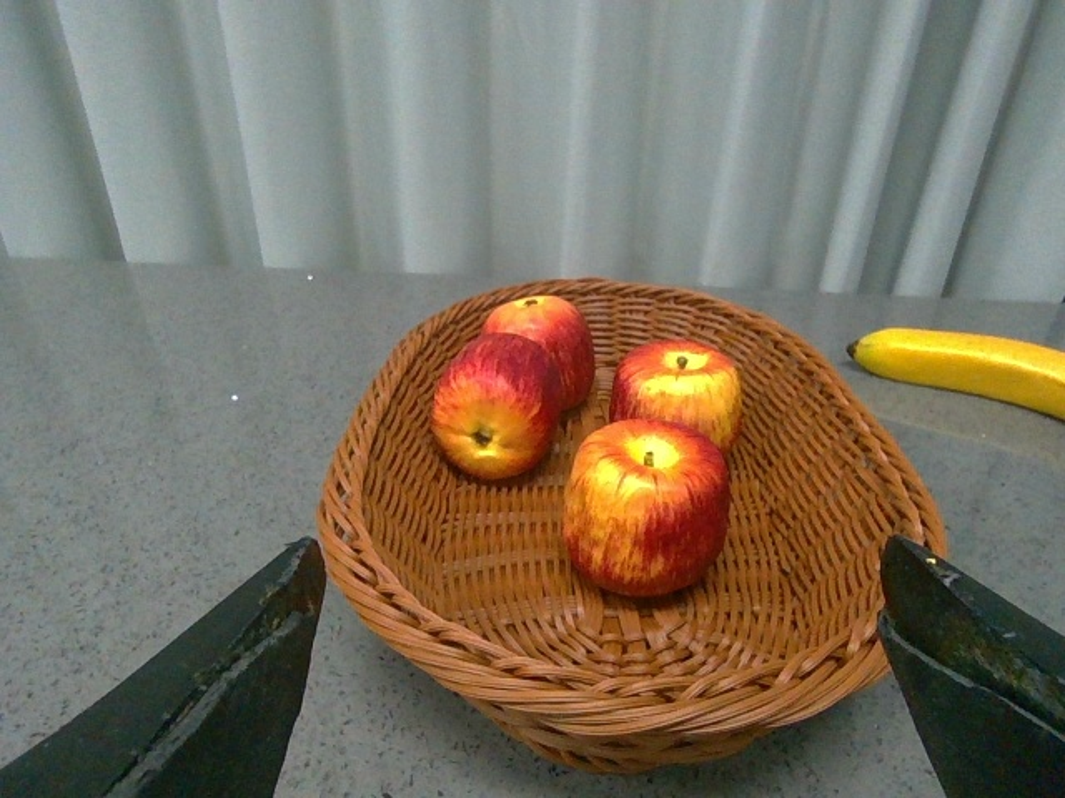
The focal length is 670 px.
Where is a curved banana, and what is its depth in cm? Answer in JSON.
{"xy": [1019, 373], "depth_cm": 44.4}
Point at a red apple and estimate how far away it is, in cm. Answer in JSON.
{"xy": [549, 320], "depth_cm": 37.8}
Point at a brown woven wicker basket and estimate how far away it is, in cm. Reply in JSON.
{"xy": [450, 561], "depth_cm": 29.7}
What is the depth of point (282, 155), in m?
0.65
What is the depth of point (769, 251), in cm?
67.1
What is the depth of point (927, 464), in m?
0.39
